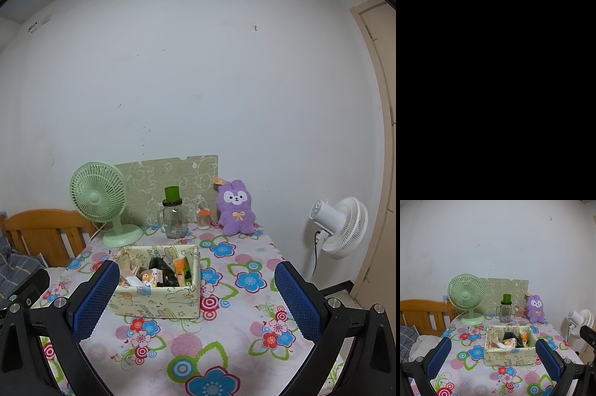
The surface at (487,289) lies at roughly 75.9 cm from the camera.
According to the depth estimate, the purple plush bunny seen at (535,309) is 68.3 cm from the camera.
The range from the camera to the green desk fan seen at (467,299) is 53.0 cm.
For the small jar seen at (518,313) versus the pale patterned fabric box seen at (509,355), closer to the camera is the pale patterned fabric box.
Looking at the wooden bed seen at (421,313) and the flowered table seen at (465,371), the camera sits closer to the flowered table.
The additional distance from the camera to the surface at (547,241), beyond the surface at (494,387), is 45.3 cm.
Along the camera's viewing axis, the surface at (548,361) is 7.0 cm out.
